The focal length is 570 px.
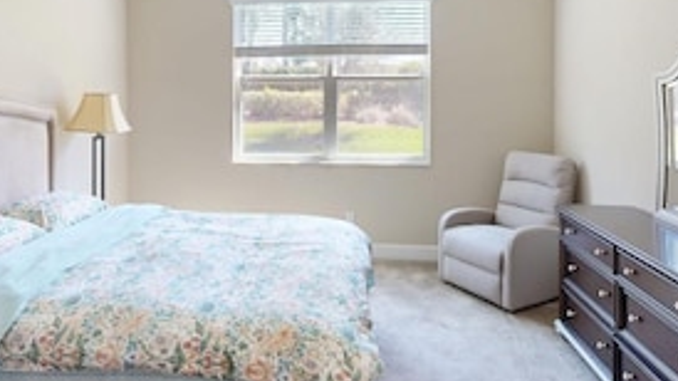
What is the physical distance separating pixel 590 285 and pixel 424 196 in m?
1.87

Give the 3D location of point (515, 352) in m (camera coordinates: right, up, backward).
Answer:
(0.94, -0.83, -3.40)

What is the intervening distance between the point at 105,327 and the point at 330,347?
75cm

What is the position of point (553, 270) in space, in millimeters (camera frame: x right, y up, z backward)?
(1371, -475, -4009)

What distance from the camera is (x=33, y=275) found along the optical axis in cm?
221

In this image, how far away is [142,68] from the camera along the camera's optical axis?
4830 millimetres

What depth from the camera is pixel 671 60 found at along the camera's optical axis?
2.98 metres

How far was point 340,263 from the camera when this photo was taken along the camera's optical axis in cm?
264

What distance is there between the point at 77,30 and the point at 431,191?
3.06 m

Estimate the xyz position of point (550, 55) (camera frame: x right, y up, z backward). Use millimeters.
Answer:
(1702, 1133, -4690)

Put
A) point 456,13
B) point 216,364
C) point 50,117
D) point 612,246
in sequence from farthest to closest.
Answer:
point 456,13 > point 50,117 > point 612,246 > point 216,364

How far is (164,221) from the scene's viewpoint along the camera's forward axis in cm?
329

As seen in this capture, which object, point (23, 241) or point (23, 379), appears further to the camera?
point (23, 241)

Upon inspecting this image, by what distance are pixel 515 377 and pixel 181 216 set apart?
1.97 meters

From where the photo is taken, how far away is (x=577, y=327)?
11.2ft

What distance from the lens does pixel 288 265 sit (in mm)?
2553

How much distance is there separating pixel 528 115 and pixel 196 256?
318 cm

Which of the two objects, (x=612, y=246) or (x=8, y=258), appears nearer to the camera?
(x=8, y=258)

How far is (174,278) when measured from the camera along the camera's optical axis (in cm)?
236

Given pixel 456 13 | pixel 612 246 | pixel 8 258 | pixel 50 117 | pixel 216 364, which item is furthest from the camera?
pixel 456 13

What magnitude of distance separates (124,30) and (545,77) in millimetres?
3577

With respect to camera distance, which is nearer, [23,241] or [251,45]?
[23,241]

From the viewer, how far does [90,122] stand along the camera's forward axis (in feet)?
12.3
